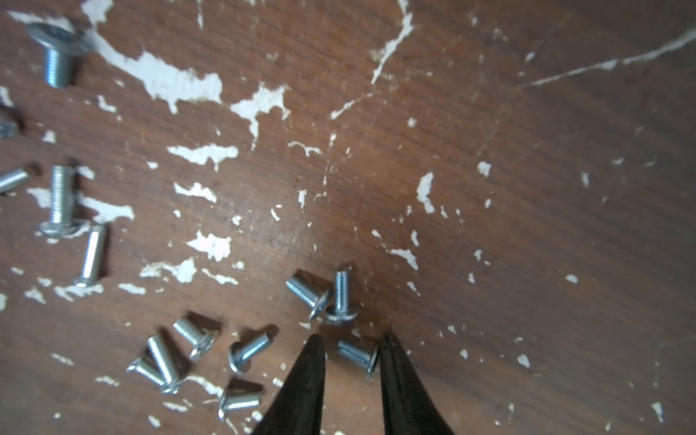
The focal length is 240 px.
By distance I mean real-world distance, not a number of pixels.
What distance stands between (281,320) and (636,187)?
12.7cm

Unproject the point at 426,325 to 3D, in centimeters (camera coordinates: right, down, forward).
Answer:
(2.9, 4.0, 9.3)

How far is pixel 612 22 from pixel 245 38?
0.102 meters

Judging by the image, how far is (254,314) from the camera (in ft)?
0.318

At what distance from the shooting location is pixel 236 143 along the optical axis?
3.17 inches

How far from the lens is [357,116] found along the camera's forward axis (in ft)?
0.249

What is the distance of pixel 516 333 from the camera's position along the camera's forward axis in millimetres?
91

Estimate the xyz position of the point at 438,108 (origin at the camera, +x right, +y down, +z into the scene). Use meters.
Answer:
(0.027, -0.029, 0.073)

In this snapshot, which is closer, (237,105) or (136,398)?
(237,105)

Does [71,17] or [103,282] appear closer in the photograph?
[71,17]

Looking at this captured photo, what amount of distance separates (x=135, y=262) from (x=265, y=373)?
0.067m

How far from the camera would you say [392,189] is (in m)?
0.081

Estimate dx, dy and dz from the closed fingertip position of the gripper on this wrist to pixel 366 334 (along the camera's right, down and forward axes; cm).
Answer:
(0.6, -0.6, 0.0)

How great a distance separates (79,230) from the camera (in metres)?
0.093

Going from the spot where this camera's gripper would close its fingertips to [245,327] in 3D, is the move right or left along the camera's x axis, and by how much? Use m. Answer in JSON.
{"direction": "left", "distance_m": 0.043}

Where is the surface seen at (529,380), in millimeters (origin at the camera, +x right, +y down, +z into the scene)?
(70, 62, 95)

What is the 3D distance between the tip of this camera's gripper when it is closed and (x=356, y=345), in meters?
0.003

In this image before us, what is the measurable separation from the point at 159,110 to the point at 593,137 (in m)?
0.136

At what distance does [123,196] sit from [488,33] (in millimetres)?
129

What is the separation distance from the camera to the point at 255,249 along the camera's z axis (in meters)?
0.090

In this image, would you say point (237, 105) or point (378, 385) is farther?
point (378, 385)

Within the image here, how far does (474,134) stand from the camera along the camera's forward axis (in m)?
0.075

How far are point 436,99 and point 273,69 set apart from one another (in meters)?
0.050

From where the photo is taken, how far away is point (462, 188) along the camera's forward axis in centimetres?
7.9

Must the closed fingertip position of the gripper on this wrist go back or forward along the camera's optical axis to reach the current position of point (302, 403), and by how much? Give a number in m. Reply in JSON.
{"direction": "back", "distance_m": 0.028}
